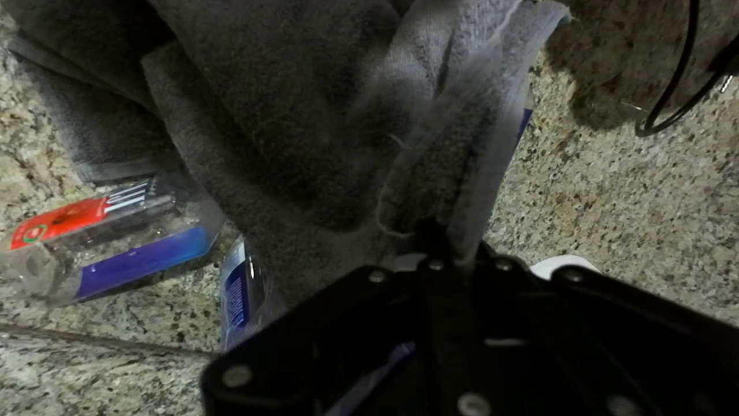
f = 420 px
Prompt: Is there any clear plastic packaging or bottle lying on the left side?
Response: Yes, there is a clear plastic item lying on the left.

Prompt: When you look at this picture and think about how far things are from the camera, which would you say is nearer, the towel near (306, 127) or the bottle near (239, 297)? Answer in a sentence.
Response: The towel is nearer.

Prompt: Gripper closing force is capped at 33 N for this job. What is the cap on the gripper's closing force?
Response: 33 N

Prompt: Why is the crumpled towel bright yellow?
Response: The towel isn't bright yellow; it's grey.

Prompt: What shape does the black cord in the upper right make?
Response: A curved loop

